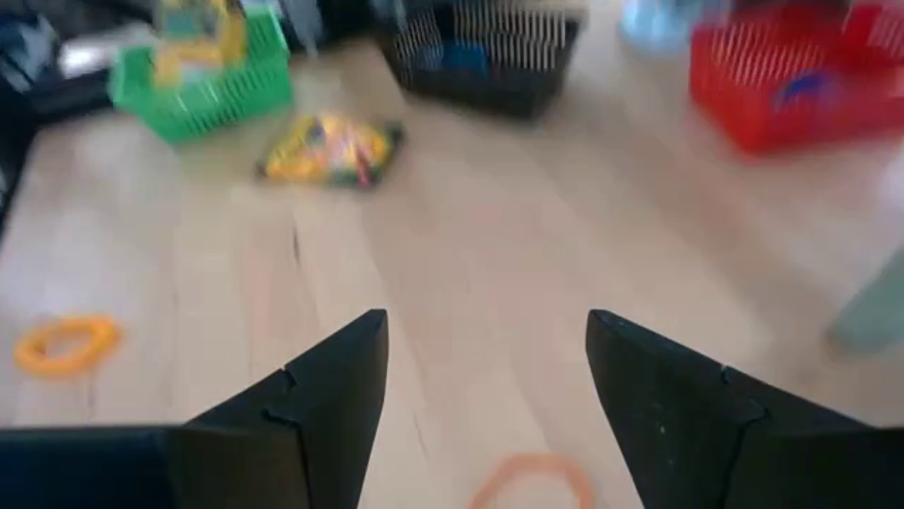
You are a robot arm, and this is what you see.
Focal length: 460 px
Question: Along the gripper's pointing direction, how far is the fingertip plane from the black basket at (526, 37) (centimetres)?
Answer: 36.9

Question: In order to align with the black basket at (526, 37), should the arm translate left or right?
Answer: right

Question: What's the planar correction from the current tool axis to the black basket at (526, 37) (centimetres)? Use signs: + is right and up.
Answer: 5.8, 9.3

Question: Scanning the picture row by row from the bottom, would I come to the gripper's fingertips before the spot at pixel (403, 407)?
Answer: no

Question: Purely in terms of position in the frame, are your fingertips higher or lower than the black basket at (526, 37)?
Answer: lower

